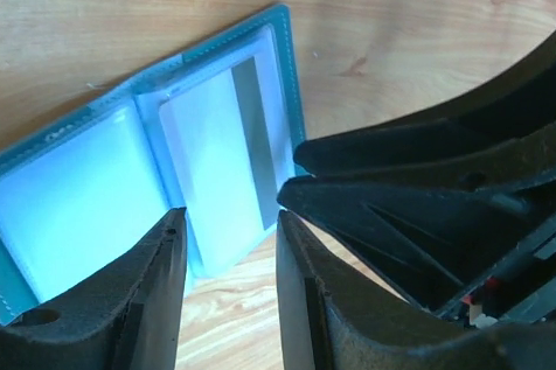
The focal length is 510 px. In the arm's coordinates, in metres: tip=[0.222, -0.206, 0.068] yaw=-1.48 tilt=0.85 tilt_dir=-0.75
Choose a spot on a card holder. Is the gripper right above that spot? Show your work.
Card holder: pixel (182, 141)
Spot straight below the gripper: (132, 164)
Error right in the image ≈ 0.018 m
Error up in the image ≈ 0.007 m
Image right, in the arm's axes = (cos(yaw), sin(yaw)) = (cos(-1.48), sin(-1.48)) = (0.091, -0.996)
Image up, in the arm's axes = (-sin(yaw), cos(yaw)) = (0.996, 0.091)
Move = error right * image right + error up * image up = 0.018 * (0.091, -0.996) + 0.007 * (0.996, 0.091) = (0.009, -0.017) m
New position = tip + move = (0.222, -0.206) + (0.009, -0.017) = (0.231, -0.223) m
Distance to move = sqrt(0.009^2 + (-0.017)^2) = 0.019 m
Lined up (within 0.02 m)? 0.019 < 0.02, so yes
